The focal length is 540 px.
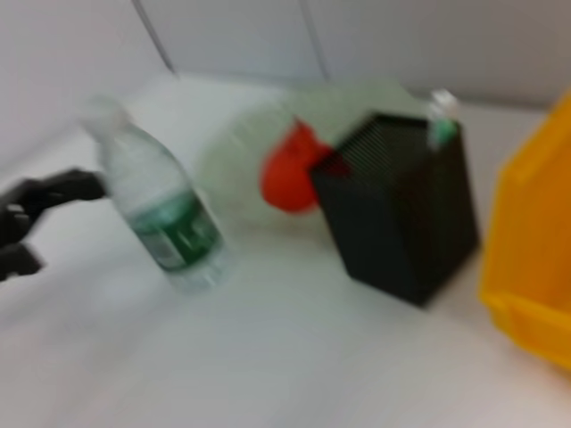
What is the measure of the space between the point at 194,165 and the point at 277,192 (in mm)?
228

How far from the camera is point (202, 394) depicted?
1.250 ft

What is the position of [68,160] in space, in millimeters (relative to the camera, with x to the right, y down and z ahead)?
(-341, -83, 833)

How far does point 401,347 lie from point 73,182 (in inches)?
11.48

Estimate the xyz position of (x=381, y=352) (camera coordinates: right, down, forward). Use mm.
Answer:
(59, 90, 355)

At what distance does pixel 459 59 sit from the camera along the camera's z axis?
1.750ft

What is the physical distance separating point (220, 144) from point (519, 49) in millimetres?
295

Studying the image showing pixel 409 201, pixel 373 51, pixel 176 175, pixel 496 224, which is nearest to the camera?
pixel 496 224

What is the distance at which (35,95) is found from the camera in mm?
873

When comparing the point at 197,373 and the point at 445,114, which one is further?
the point at 197,373

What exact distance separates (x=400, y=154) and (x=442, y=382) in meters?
0.15

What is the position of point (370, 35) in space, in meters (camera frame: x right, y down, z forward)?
(0.087, -0.197, 0.594)

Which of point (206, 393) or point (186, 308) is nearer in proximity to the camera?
point (206, 393)

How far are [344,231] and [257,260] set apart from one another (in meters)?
0.13

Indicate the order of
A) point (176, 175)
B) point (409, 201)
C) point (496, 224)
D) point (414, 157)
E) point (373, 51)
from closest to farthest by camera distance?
point (496, 224)
point (409, 201)
point (414, 157)
point (176, 175)
point (373, 51)

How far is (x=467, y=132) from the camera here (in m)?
0.52

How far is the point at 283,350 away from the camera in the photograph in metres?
0.39

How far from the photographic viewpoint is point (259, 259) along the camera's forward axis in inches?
18.72

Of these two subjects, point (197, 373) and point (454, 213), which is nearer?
point (454, 213)

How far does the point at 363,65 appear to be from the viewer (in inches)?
24.89

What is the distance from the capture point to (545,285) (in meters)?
0.32

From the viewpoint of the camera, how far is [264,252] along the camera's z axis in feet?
1.58

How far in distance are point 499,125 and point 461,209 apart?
0.625 feet
